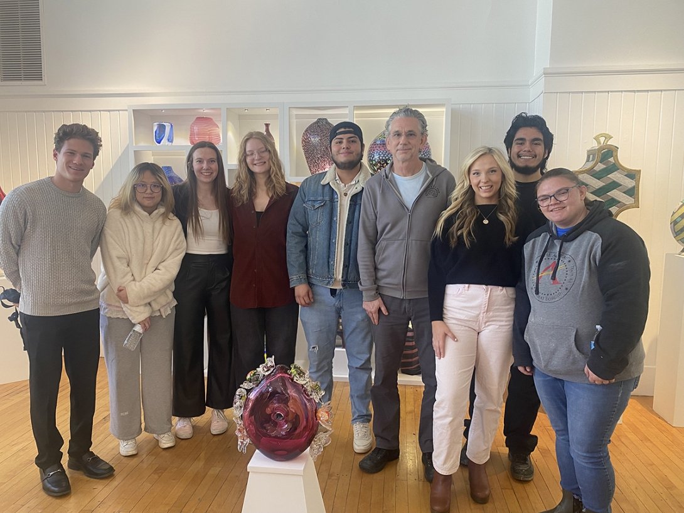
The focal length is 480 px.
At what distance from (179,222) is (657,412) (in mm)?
3044

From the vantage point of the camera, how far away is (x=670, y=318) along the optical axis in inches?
111

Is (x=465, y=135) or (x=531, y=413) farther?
(x=465, y=135)

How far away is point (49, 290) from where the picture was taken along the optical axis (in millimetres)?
1985

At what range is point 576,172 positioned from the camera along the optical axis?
118 inches

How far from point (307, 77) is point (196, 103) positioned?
87 cm

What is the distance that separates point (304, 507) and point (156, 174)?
63.4 inches

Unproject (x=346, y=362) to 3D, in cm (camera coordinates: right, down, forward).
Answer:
(3, 78, 348)

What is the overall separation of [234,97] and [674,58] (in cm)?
310

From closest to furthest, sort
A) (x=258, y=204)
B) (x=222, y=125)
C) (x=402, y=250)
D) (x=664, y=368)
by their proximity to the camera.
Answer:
(x=402, y=250) < (x=258, y=204) < (x=664, y=368) < (x=222, y=125)

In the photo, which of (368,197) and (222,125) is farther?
(222,125)

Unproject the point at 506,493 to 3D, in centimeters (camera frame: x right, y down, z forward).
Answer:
(72, 104, 208)

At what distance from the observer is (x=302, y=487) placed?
1519 mm

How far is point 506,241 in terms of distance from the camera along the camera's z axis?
181 cm

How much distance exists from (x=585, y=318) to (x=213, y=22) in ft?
11.6

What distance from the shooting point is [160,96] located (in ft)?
12.6

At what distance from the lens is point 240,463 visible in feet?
7.64

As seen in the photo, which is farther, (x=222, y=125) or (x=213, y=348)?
(x=222, y=125)

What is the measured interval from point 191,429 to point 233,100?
2.48 m

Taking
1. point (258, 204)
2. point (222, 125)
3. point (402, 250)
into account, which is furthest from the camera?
point (222, 125)

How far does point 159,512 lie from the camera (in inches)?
76.1

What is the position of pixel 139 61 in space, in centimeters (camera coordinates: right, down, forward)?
(-164, -158, 386)

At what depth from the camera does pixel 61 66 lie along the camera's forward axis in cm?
391
